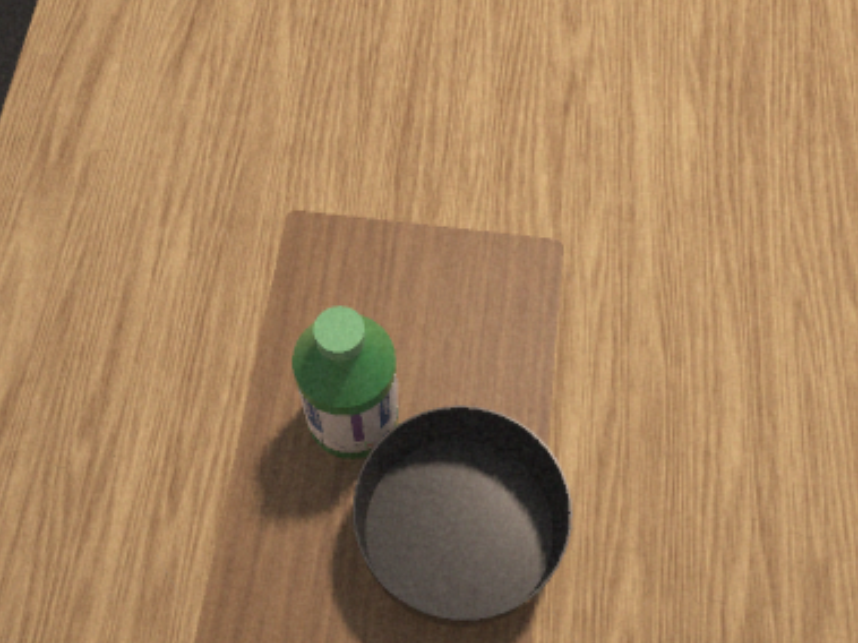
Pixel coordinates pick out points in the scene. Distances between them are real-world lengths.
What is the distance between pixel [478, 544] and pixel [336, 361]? 173mm.
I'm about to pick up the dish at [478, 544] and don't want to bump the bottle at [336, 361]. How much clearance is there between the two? 9mm.
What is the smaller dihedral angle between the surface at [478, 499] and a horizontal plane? 0 degrees.
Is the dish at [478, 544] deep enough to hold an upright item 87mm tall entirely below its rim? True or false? False.
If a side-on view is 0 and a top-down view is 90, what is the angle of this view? 64 degrees.
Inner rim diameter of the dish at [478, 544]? 136mm.
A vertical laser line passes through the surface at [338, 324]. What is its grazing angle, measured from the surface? 90 degrees.
